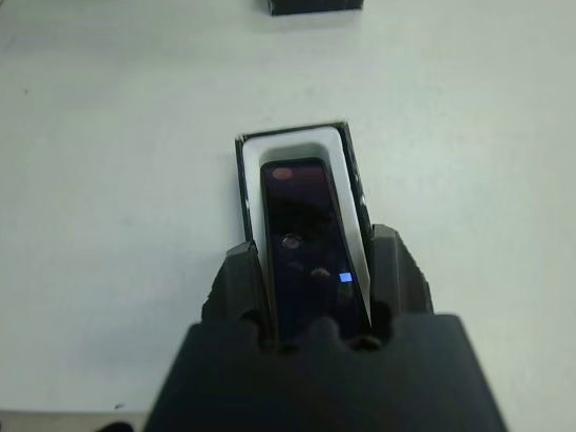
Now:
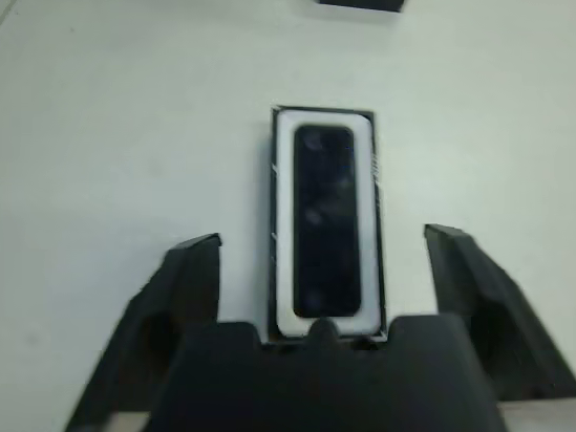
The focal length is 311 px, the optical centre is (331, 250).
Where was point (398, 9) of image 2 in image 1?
[358, 6]
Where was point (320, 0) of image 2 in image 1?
[273, 12]
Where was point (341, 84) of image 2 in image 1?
[307, 97]
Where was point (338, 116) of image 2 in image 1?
[306, 134]
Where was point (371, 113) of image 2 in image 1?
[341, 123]
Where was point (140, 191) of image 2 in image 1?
[112, 245]
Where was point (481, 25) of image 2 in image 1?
[446, 8]
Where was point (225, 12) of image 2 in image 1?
[176, 43]
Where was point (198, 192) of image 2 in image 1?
[173, 236]
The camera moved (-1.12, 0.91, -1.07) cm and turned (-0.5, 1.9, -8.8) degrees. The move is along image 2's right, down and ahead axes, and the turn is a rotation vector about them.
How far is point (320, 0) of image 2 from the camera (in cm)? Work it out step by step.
Same point in image 1: (273, 12)
Lens distortion: small
Without the rotation = (273, 12) rotated by (0.5, -1.9, 8.8) degrees = (300, 0)
Parallax in x = 300 - 320 = -20 px
Pixels from centre = 300 - 331 = -31 px
Depth = (focal length × move right - pixels from centre × move ahead) / parallax = (311 × (-1.12) - (-31) × (-1.07)) / (-20) = (-348.32 - 33.17) / (-20) = -381.49 / (-20) = 19.1 cm
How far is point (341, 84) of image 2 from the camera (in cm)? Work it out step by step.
Same point in image 1: (307, 97)
Lens distortion: small
Without the rotation = (307, 97) rotated by (0.5, -1.9, 8.8) degrees = (321, 91)
Parallax in x = 321 - 341 = -20 px
Pixels from centre = 321 - 331 = -10 px
Depth = (focal length × move right - pixels from centre × move ahead) / parallax = (311 × (-1.12) - (-10) × (-1.07)) / (-20) = (-348.32 - 10.7) / (-20) = -359.02 / (-20) = 18.0 cm
